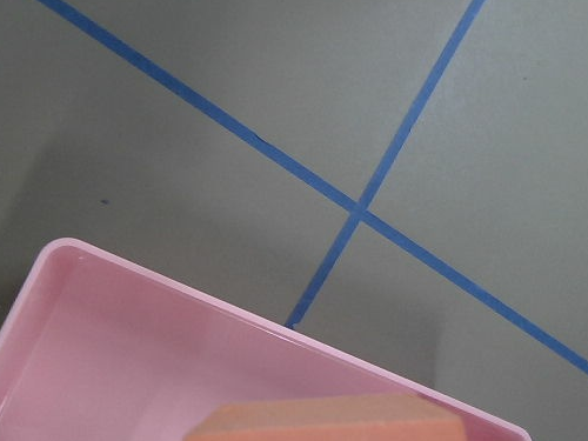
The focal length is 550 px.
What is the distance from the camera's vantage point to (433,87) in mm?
457

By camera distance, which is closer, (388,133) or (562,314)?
(388,133)

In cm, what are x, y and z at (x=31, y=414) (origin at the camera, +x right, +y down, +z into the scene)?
(-17.7, 13.1, 36.6)

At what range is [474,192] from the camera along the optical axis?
46.5 cm

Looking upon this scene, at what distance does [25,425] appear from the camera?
1.197 feet

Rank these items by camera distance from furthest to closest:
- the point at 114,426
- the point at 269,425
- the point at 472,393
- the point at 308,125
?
the point at 472,393 → the point at 308,125 → the point at 114,426 → the point at 269,425

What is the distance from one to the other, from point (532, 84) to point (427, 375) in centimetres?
26.9

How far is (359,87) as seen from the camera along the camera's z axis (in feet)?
1.441

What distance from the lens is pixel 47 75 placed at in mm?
377

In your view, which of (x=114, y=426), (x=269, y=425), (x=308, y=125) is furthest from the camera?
(x=308, y=125)

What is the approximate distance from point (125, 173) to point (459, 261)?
0.277 m

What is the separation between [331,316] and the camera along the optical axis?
1.407 ft

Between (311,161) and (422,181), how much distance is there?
0.320 ft

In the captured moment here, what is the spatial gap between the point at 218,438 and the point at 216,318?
0.274 meters

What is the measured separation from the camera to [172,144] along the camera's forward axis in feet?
1.308

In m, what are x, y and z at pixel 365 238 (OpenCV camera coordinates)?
(0.057, 0.014, 0.438)

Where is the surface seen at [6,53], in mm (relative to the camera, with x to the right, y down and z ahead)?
(-198, -115, 370)

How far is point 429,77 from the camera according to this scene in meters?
0.456

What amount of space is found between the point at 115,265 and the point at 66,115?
142mm

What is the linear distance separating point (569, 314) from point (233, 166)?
32.5 centimetres

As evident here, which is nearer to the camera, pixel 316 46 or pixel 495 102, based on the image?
pixel 316 46

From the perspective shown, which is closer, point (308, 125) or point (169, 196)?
point (169, 196)

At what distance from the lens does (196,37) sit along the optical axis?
1.330ft
